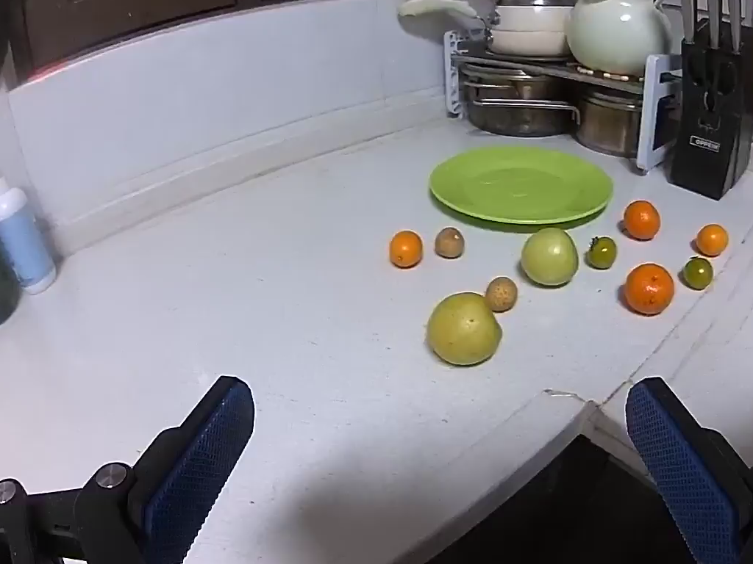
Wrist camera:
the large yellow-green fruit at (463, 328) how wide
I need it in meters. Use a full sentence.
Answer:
Width-wise, the large yellow-green fruit at (463, 328) comes in at 0.048 meters.
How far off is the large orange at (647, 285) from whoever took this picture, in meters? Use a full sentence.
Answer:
Looking through the camera, the large orange at (647, 285) is about 0.330 meters away.
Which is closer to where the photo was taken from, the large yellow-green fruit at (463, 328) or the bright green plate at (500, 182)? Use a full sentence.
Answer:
For the large yellow-green fruit at (463, 328) versus the bright green plate at (500, 182), closer to the camera is the large yellow-green fruit.
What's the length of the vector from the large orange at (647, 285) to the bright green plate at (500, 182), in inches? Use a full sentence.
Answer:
The bright green plate at (500, 182) lies at a distance from the large orange at (647, 285) of about 10.9 inches.
